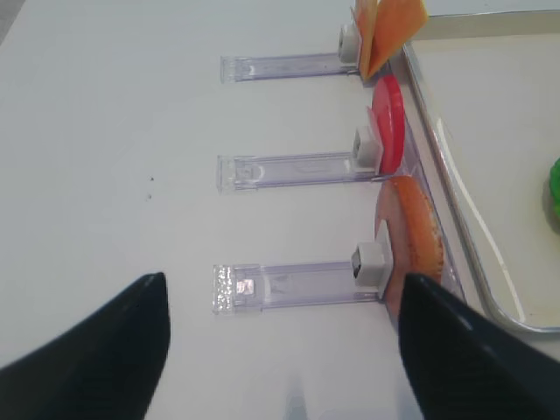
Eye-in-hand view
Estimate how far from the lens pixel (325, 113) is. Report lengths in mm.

It's 440mm away.

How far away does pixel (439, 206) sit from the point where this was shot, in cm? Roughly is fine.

Depth: 37cm.

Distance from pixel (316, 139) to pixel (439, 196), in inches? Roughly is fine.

approx 5in

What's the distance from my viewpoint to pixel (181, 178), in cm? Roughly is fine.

Its depth is about 40cm.

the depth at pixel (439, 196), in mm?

It's 374mm away.

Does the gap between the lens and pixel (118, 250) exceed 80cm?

no

